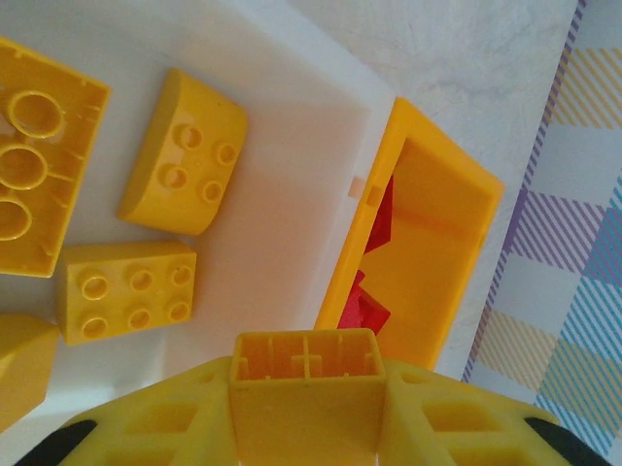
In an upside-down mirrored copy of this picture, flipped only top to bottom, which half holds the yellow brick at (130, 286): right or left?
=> left
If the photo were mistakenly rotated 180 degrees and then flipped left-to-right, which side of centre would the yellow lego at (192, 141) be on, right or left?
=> left
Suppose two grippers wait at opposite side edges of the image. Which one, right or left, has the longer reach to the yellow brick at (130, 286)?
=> right
